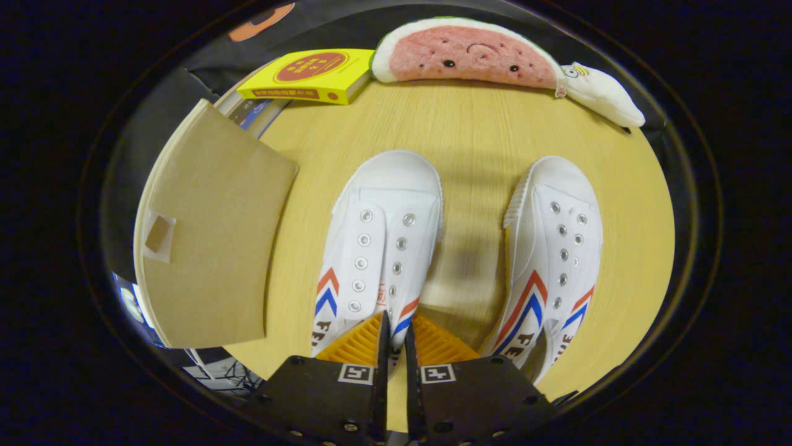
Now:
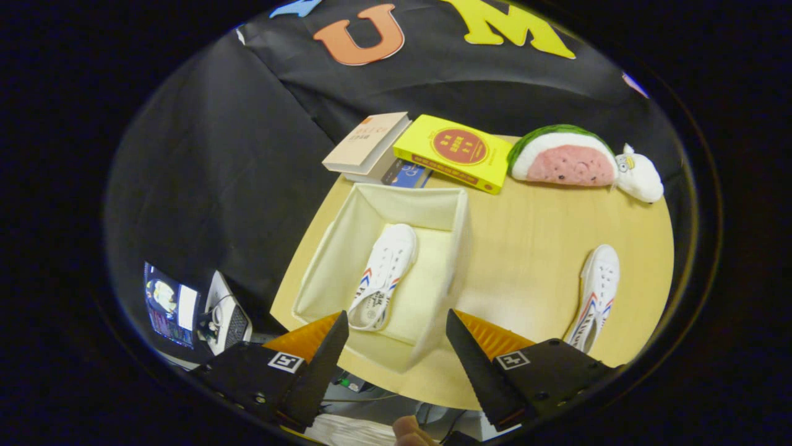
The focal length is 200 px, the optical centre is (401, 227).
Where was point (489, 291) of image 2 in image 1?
[300, 252]
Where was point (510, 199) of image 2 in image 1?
[368, 106]
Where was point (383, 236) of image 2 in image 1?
hidden
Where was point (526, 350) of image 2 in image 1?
on the gripper
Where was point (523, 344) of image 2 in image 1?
on the gripper
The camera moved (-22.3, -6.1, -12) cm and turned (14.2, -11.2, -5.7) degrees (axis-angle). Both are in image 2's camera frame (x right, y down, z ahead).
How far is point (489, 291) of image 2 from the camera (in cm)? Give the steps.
Same point in image 1: (300, 252)
Lens distortion: too large to triangulate
Depth by eye ≈ 30.7 cm
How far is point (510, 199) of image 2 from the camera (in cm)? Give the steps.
Same point in image 1: (368, 106)
Lens distortion: too large to triangulate
Depth by eye ≈ 39.3 cm
